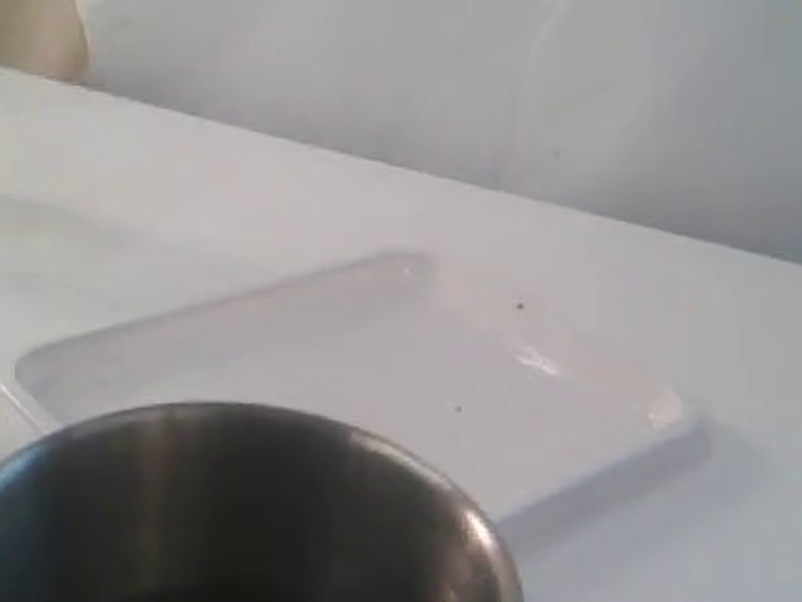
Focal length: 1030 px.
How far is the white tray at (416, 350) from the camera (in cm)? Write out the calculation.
True size ≈ 25.3 cm
Edges: (130, 322), (688, 430)
Size in pixels = √((688 - 130)² + (430 - 322)²) = 568 px
Distance = focal length · true size / size in pixels = 1030 · 25.3 / 568 = 45.9 cm
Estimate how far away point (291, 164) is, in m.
0.706
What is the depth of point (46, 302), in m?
0.510
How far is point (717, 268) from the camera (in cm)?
59.9
